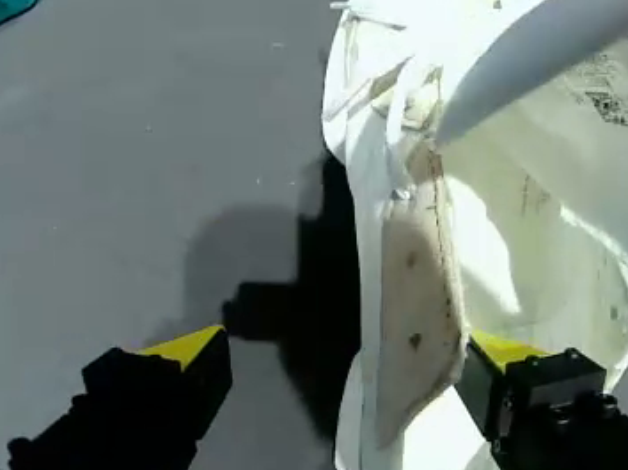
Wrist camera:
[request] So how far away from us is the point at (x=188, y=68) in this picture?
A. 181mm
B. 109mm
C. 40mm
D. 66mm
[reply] A
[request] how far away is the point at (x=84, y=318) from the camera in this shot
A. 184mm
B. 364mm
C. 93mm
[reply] A
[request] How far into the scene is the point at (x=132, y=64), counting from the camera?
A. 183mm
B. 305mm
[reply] A
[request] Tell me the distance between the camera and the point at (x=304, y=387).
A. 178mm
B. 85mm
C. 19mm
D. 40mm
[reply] A
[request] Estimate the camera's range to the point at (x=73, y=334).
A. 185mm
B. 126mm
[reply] A
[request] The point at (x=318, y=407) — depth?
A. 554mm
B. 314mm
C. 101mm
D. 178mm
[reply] D
